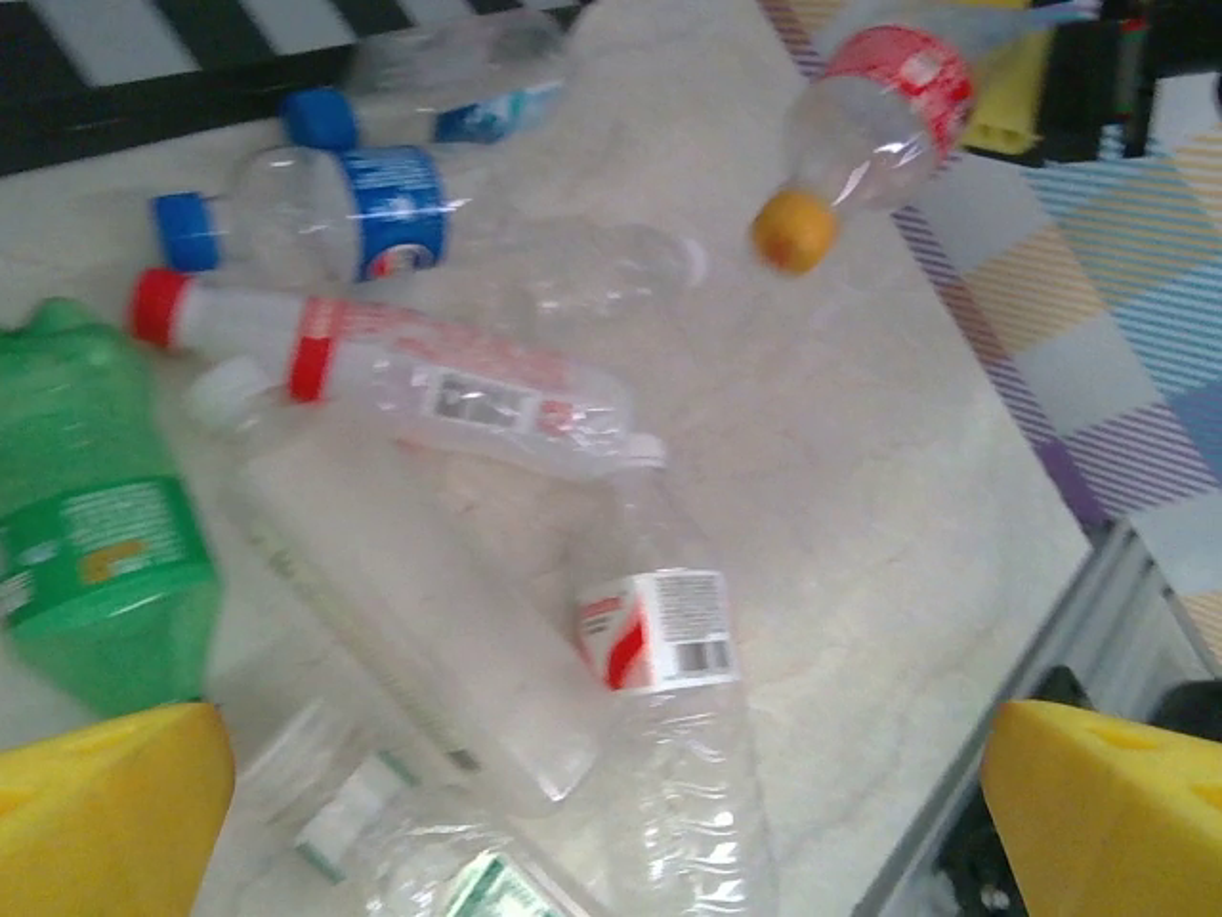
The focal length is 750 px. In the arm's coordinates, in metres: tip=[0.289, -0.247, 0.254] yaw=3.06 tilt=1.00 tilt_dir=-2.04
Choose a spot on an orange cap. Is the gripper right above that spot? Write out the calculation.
Orange cap: at (791, 230)
Going straight down, the gripper lands at: (306, 789)
Error right in the picture ≈ 0.117 m
Error up in the picture ≈ 0.185 m
Picture right, in the arm's axes = (cos(yaw), sin(yaw)) = (cos(3.06), sin(3.06)) = (-0.997, 0.082)
Picture up, in the arm's axes = (-sin(yaw), cos(yaw)) = (-0.082, -0.997)
Move = error right · picture right + error up · picture up = 0.117 · (-0.997, 0.082) + 0.185 · (-0.082, -0.997) = (-0.132, -0.175) m
New position = tip + move = (0.289, -0.247) + (-0.132, -0.175) = (0.157, -0.422) m
Distance to move = √((-0.132)² + (-0.175)²) = 0.219 m
Lined up (within 0.02 m)? 0.219 ≥ 0.02, so no
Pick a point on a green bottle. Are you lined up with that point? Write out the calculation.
Green bottle: at (86, 554)
Going straight down, the gripper lands at: (306, 789)
Error right in the picture ≈ -0.075 m
Error up in the picture ≈ 0.061 m
Picture right, in the arm's axes = (cos(yaw), sin(yaw)) = (cos(3.06), sin(3.06)) = (-0.997, 0.082)
Picture up, in the arm's axes = (-sin(yaw), cos(yaw)) = (-0.082, -0.997)
Move = error right · picture right + error up · picture up = -0.075 · (-0.997, 0.082) + 0.061 · (-0.082, -0.997) = (0.070, -0.067) m
New position = tip + move = (0.289, -0.247) + (0.070, -0.067) = (0.359, -0.314) m
Distance to move = √(0.070² + (-0.067)²) = 0.097 m
Lined up (within 0.02 m)? 0.097 ≥ 0.02, so no
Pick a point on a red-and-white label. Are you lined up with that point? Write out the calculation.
Red-and-white label: at (657, 650)
Going straight down, the gripper lands at: (306, 789)
Error right in the picture ≈ 0.127 m
Error up in the picture ≈ 0.054 m
Picture right, in the arm's axes = (cos(yaw), sin(yaw)) = (cos(3.06), sin(3.06)) = (-0.997, 0.082)
Picture up, in the arm's axes = (-sin(yaw), cos(yaw)) = (-0.082, -0.997)
Move = error right · picture right + error up · picture up = 0.127 · (-0.997, 0.082) + 0.054 · (-0.082, -0.997) = (-0.131, -0.043) m
New position = tip + move = (0.289, -0.247) + (-0.131, -0.043) = (0.158, -0.290) m
Distance to move = √((-0.131)² + (-0.043)²) = 0.138 m
Lined up (within 0.02 m)? 0.138 ≥ 0.02, so no
